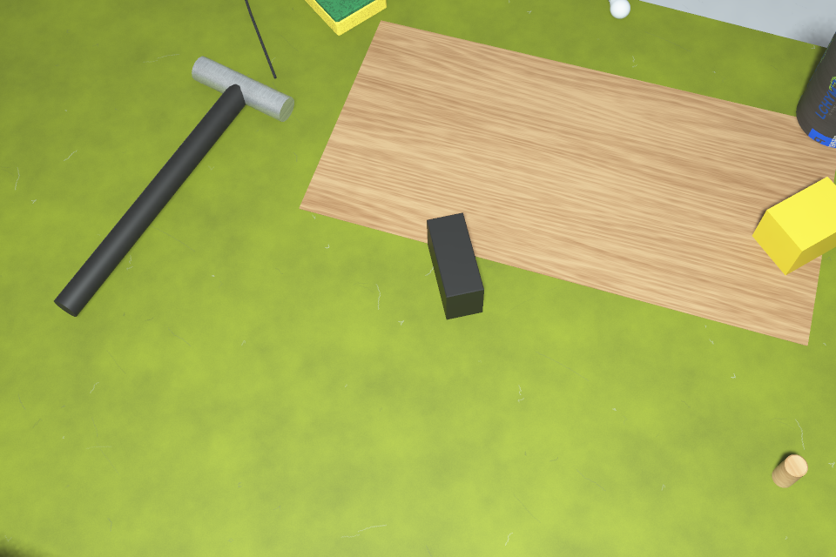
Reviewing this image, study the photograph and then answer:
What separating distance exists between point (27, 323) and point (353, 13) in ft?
1.498

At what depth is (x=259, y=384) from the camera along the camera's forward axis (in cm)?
86.9

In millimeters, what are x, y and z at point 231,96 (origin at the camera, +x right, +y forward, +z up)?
(-190, 982, 185)

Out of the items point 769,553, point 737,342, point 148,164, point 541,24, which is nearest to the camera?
point 769,553

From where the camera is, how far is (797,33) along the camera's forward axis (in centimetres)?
183.1

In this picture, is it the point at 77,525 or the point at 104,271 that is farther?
the point at 104,271

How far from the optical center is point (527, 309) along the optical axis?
2.934 feet

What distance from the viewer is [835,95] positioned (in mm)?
899

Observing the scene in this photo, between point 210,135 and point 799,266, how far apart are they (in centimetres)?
58.2

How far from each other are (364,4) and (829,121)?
19.06 inches

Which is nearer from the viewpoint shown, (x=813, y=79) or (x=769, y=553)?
(x=769, y=553)

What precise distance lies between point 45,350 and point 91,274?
0.081 m

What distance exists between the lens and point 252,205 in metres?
0.953

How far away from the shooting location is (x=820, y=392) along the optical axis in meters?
0.850

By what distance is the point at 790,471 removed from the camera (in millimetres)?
782

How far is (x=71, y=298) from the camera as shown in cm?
88.6

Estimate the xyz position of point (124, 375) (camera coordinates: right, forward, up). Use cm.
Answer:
(-26.6, 87.7, -8.8)
